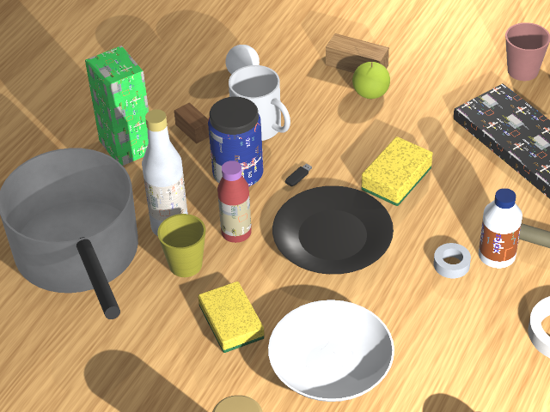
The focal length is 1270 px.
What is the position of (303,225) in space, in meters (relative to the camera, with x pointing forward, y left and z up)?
(1.990, -0.045, -0.030)

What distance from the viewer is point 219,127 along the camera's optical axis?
196.4 cm

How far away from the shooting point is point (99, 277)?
1757mm

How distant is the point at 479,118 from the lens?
6.948 ft

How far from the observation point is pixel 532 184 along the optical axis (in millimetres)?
2041

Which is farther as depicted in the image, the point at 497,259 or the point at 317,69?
the point at 317,69

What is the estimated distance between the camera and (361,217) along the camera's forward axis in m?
2.00

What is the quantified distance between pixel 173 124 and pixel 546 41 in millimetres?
659

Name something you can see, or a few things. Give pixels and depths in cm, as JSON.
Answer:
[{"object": "bottle", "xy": [234, 203], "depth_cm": 191.1}]

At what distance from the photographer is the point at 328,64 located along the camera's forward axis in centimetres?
226.0

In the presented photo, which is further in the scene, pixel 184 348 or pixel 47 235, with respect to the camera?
pixel 47 235

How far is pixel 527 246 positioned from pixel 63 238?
28.37 inches

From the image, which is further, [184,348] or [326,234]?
[326,234]

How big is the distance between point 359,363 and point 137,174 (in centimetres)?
52.7

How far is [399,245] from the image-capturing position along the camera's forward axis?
77.14 inches

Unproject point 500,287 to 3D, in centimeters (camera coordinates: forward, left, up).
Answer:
(189.6, -33.7, -12.1)

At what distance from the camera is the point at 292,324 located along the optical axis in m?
1.83

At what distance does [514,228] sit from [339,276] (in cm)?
27.0
